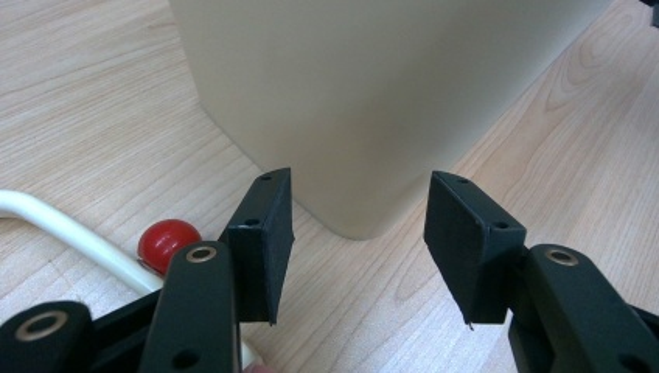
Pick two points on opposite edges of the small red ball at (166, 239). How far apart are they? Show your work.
Actual size ≈ 2.3 cm
Edges: (142, 263), (186, 222)
Size in the image = √((186 − 142)² + (263 − 222)²) = 60 px
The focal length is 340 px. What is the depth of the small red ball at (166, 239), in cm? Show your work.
Distance from the camera = focal length × actual size ÷ size in the image = 340 × 2.3 ÷ 60 = 13.0 cm
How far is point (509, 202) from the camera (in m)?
0.20
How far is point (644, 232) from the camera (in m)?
0.20
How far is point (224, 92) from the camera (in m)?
0.16
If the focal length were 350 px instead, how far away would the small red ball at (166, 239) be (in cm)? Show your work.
Distance from the camera = focal length × actual size ÷ size in the image = 350 × 2.3 ÷ 60 = 13.4 cm
